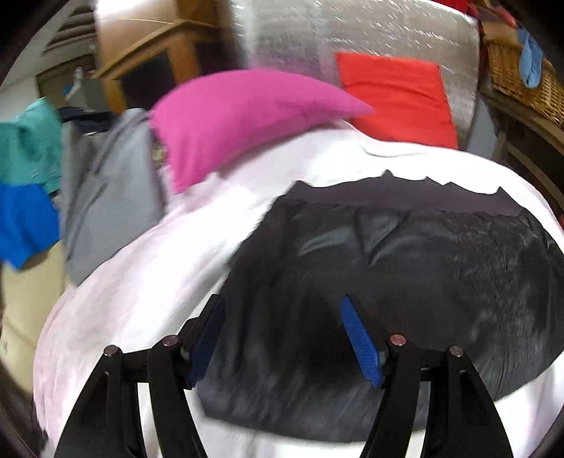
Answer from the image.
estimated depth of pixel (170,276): 10.4 in.
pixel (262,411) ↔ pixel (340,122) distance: 21.2 in.
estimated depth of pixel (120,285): 10.3 in.
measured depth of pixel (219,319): 4.0 in.
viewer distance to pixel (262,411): 5.0 in.
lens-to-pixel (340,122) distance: 17.5 in.
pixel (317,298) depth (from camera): 6.7 in.
